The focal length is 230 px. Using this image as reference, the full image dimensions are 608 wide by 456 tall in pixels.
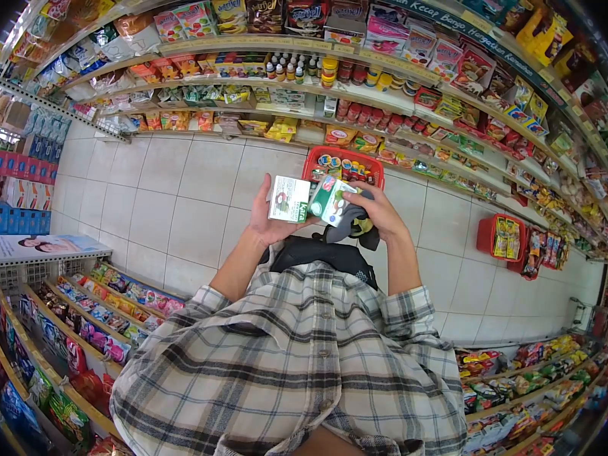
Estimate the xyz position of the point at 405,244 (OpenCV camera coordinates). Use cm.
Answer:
(17.6, 2.8, 37.8)

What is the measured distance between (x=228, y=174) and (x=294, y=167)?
1.252 feet

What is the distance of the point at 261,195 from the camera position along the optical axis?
423mm

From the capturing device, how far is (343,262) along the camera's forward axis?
455 millimetres

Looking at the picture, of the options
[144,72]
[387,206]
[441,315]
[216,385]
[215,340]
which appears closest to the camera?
[216,385]

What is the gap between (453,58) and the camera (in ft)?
1.303

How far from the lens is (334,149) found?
3.611 ft

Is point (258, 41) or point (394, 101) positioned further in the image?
point (394, 101)

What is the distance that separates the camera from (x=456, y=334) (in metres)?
1.201

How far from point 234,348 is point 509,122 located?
2.957 feet

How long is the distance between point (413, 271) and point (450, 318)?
1.218 m

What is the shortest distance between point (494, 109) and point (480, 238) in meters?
1.019

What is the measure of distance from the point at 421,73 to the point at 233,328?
27.27 inches

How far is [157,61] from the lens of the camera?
1.765ft

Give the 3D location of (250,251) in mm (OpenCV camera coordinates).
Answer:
(-99, 43, 423)

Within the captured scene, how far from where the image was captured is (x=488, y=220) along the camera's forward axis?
3.871ft

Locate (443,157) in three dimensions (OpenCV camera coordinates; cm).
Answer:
(64.5, -32.8, 90.9)

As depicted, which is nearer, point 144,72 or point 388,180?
point 144,72

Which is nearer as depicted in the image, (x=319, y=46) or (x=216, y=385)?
(x=216, y=385)

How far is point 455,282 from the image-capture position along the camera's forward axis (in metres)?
1.203

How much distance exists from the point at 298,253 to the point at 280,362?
26.2 cm

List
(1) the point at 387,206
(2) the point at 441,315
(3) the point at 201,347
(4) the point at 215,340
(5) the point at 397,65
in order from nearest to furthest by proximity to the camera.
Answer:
(3) the point at 201,347 < (4) the point at 215,340 < (1) the point at 387,206 < (5) the point at 397,65 < (2) the point at 441,315

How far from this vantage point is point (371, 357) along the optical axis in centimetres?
22.4
